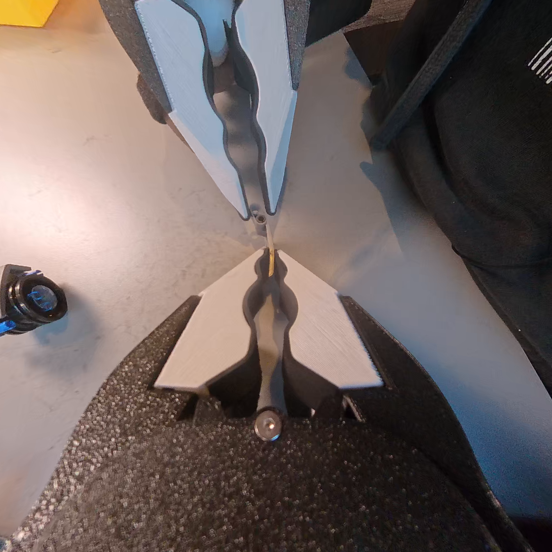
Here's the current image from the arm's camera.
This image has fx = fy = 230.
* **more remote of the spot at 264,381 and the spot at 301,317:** The spot at 264,381
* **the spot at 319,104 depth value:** 21.0 centimetres
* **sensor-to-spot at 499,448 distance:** 13.0 centimetres
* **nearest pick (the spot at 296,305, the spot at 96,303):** The spot at 296,305
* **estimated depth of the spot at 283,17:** 11.2 centimetres
